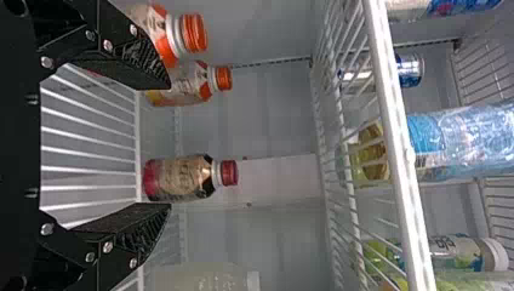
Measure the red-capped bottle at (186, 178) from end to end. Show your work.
Actual size ≈ 12.9 cm
Endpoints: (143, 184), (237, 172)
Size in pixels = √((237 − 143)² + (184 − 172)²) = 95 px
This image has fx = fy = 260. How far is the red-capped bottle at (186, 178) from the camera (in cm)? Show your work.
Depth = focal length × actual size / size in pixels = 260 × 12.9 / 95 = 35.3 cm
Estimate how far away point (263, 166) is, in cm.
52.3
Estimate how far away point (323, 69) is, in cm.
41.4
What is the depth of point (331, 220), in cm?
46.9
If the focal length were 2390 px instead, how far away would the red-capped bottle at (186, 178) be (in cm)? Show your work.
Depth = focal length × actual size / size in pixels = 2390 × 12.9 / 95 = 324.5 cm
